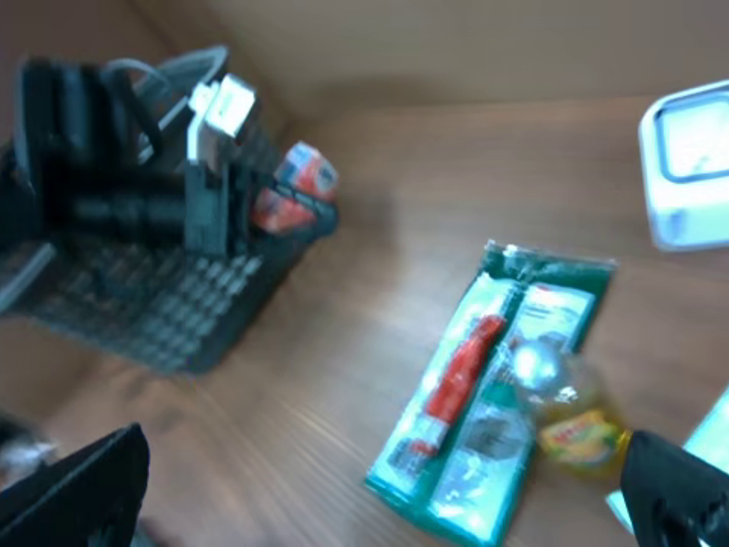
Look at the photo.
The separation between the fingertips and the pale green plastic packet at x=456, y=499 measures 14.2 inches.
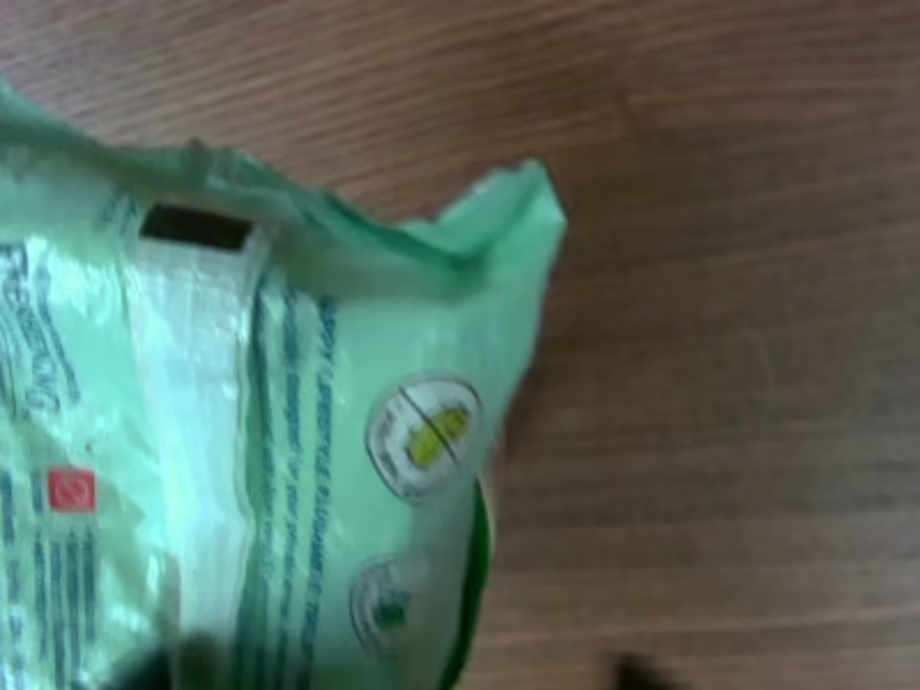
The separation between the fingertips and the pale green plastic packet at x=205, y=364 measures 1.9 inches.
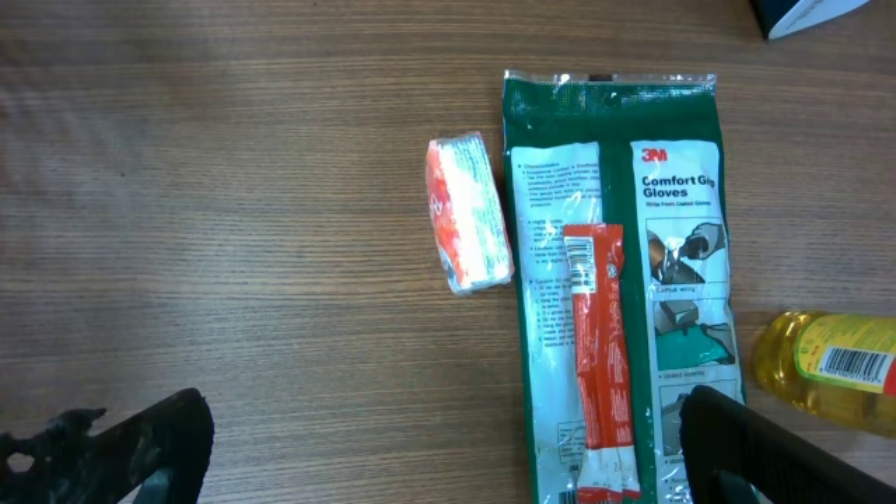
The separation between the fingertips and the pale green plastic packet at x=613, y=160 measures 8.4 inches.
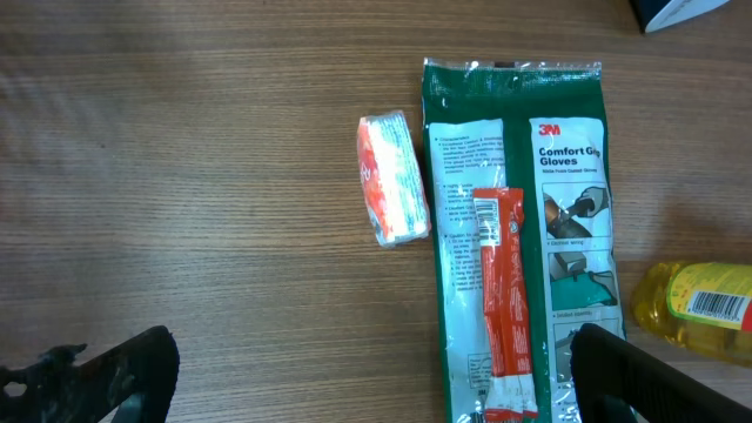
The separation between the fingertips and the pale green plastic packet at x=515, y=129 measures 8.4 inches.
